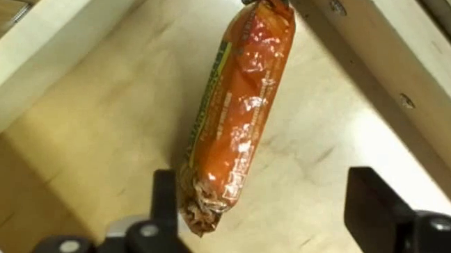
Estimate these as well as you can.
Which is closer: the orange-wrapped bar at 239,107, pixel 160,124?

the orange-wrapped bar at 239,107

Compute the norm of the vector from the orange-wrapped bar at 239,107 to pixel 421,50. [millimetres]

79 mm

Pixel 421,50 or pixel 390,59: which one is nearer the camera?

pixel 421,50

